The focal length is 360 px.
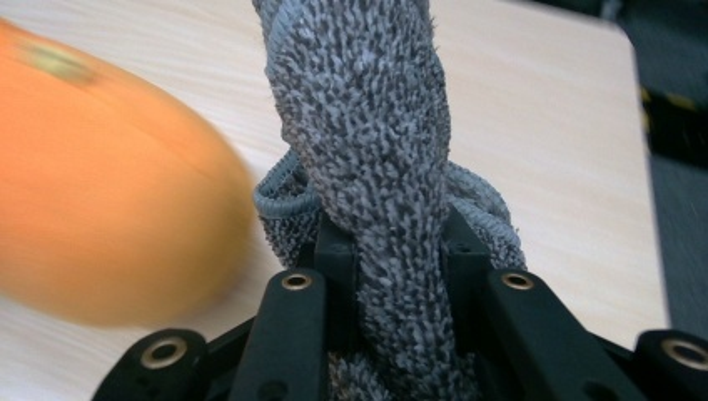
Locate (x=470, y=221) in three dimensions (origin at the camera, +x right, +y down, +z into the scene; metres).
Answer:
(0.031, 0.006, 0.098)

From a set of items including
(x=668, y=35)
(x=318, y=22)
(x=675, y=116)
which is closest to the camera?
(x=318, y=22)

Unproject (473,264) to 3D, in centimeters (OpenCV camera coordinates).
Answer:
(2.5, 1.3, 7.4)

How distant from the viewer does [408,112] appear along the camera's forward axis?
0.073 meters

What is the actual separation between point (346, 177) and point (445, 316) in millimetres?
35

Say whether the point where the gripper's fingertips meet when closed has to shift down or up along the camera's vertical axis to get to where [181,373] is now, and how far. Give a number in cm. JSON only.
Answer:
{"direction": "down", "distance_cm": 2.0}

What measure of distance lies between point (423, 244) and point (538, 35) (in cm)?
39.8

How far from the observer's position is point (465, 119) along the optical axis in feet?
0.989

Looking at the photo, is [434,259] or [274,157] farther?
[274,157]

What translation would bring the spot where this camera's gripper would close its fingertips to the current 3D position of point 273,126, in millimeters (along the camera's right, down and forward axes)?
(-71, -64, 168)

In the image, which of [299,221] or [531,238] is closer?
[299,221]

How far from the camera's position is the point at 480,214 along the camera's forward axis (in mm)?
101

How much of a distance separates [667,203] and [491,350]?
1.440 metres

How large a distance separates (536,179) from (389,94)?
24.1 cm

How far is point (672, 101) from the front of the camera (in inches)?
55.58

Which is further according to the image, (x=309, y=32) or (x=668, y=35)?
(x=668, y=35)

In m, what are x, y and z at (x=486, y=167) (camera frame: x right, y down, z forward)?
(0.101, -0.025, 0.276)

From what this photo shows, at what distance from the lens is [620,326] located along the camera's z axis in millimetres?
218

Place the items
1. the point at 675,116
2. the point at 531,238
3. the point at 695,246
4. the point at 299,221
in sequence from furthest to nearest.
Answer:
1. the point at 675,116
2. the point at 695,246
3. the point at 531,238
4. the point at 299,221

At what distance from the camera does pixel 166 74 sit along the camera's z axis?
30.0 centimetres

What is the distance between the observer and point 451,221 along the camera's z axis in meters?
0.086

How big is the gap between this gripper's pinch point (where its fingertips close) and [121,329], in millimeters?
170

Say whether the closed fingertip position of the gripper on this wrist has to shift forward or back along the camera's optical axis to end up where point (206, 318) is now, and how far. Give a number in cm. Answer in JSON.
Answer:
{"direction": "forward", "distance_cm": 8.9}

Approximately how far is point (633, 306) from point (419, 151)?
9.23 inches

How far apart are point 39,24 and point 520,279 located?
43.6cm

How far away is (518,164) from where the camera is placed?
28.0 cm

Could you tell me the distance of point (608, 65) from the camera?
360 millimetres
